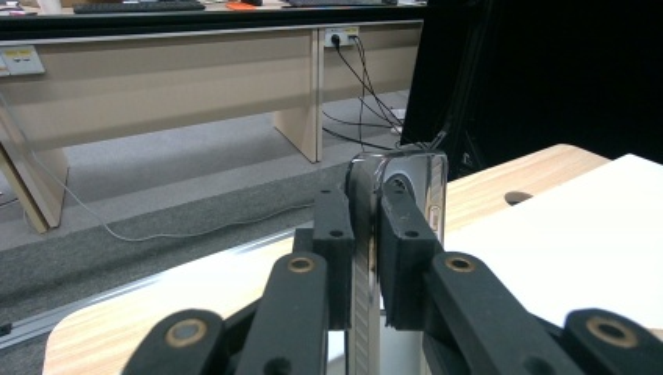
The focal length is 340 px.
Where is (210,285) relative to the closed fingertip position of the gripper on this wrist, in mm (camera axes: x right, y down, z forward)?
(-131, 90, 226)

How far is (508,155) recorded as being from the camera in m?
1.362

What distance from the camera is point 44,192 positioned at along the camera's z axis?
1.313 m

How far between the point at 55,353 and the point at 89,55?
1.196 meters

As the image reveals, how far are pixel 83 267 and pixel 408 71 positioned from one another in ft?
5.487

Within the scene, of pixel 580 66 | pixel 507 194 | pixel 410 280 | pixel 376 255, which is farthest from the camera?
pixel 580 66

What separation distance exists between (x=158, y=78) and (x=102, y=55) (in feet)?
0.606

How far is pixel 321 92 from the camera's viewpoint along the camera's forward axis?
1604 millimetres

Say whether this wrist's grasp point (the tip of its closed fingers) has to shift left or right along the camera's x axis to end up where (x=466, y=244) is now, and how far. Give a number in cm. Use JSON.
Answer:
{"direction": "right", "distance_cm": 13.7}

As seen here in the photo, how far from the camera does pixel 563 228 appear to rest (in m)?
0.393

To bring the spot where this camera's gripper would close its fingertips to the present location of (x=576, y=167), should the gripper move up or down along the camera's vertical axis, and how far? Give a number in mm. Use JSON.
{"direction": "up", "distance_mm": 40}

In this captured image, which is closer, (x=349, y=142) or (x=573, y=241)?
(x=573, y=241)

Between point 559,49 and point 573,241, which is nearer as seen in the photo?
point 573,241

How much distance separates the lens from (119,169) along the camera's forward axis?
1.740m

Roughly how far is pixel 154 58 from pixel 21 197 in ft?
2.319

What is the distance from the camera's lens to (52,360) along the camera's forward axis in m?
0.272

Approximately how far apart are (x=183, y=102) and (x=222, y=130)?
794 millimetres

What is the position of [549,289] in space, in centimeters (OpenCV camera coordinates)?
(20.6, 9.6, 31.7)

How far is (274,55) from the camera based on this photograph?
143.2 cm

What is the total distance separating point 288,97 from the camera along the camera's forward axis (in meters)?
1.571

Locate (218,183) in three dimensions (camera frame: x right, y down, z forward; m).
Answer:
(-0.550, -0.021, 1.652)

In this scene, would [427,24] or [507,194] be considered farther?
[427,24]

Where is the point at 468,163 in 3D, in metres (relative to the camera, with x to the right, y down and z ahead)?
(0.622, -0.111, 1.534)

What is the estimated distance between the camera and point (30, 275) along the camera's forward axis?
1.165 m

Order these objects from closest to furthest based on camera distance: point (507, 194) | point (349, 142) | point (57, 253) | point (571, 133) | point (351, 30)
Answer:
point (507, 194), point (571, 133), point (57, 253), point (351, 30), point (349, 142)

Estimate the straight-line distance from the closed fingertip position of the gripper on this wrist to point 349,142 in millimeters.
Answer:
1941

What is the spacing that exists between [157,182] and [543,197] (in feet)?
5.420
